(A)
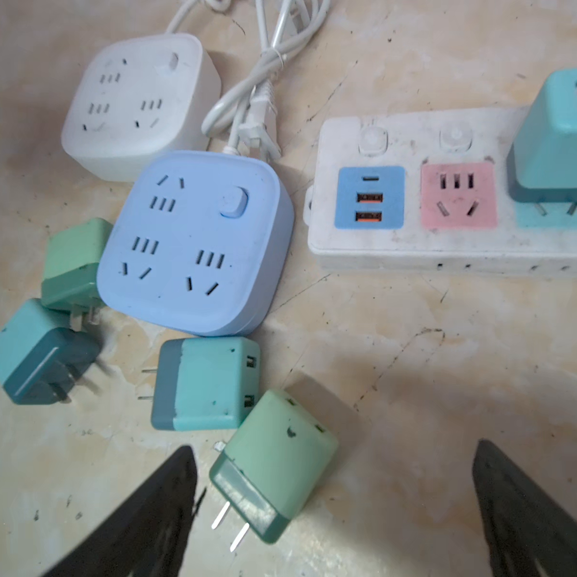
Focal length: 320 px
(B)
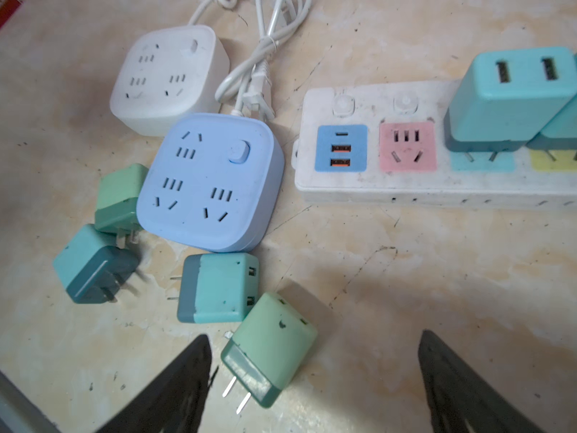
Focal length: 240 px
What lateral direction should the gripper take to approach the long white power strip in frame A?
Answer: right
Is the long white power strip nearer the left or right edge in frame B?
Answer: right
